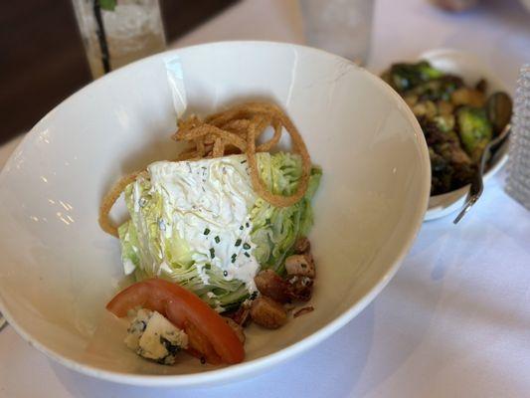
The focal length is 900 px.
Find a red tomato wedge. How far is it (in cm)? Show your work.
Pixel: (183, 317)
Endpoints: (128, 287), (244, 352)
Span in the image = sqrt((244 - 128)^2 + (352 - 287)^2) = 133 px
Physical span: about 7.9 cm
Distance from the camera = focal length * physical span / span in the image = 900 * 7.9 / 133 = 53.5 cm
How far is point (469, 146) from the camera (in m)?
0.660
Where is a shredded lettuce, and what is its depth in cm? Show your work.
Pixel: (180, 254)
Endpoints: (122, 260), (309, 206)
Span in the image = sqrt((309 - 122)^2 + (260 - 206)^2) = 195 px
Physical span: about 12.8 cm
Distance from the camera = focal length * physical span / span in the image = 900 * 12.8 / 195 = 59.1 cm
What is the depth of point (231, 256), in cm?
58.3
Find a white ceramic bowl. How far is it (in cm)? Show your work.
Pixel: (470, 77)
Endpoints: (452, 212), (464, 53)
Span in the image = sqrt((464 - 452)^2 + (212 - 53)^2) = 159 px
Physical span: about 12.7 cm
Distance from the camera = focal length * physical span / span in the image = 900 * 12.7 / 159 = 71.9 cm
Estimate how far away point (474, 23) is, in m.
0.815
